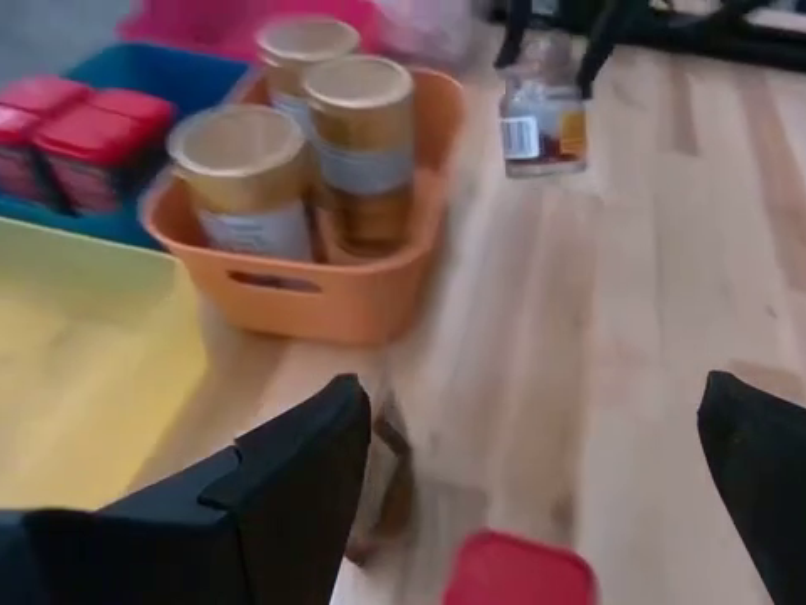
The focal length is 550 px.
the orange tray located at x=353, y=308 side relative to gripper (left/right) ... Left
wrist image vertical delta from the tool axis to the red lid located at x=514, y=572 ... Down by 8.4 centimetres
the orange tray located at x=353, y=308 camera distance ... 28.7 centimetres
